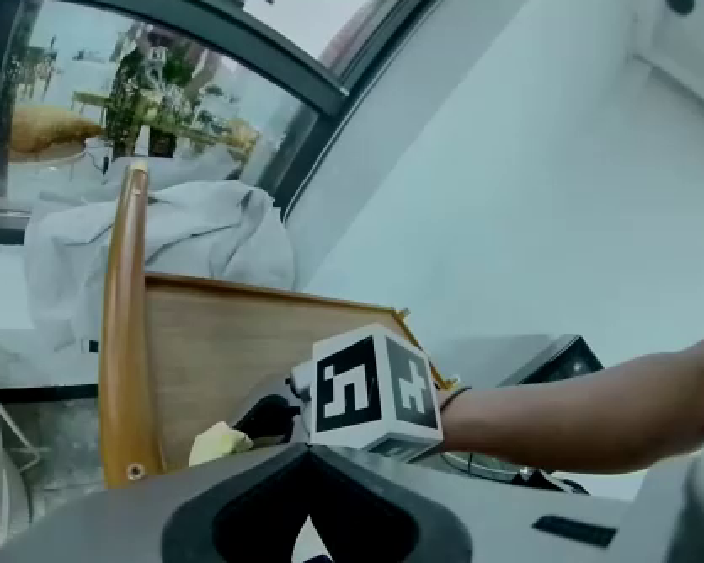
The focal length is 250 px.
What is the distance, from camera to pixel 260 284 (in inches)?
23.30

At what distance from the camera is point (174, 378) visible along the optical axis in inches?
8.40

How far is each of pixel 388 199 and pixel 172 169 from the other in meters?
0.67

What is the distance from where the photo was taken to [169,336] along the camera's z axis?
242 mm

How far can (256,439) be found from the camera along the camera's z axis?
218 mm

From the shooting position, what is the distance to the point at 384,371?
0.13 metres

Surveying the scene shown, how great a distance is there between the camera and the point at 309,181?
0.79 m

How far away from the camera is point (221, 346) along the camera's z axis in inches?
11.32

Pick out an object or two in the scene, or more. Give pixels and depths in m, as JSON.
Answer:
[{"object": "cloth", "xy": [219, 444], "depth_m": 0.174}, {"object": "seat", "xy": [229, 349], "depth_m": 0.293}]

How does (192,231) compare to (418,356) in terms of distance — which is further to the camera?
(192,231)

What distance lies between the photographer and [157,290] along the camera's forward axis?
10.66 inches

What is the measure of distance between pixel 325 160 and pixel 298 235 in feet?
0.80

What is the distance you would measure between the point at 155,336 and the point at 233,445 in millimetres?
156

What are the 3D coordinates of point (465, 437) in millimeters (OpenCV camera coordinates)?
(90, 113, 167)

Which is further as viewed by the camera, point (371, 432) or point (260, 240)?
point (260, 240)

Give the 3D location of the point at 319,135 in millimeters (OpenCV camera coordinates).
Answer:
(-88, -458, 757)

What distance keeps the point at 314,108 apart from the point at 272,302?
0.62 metres

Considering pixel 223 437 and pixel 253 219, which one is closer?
pixel 223 437
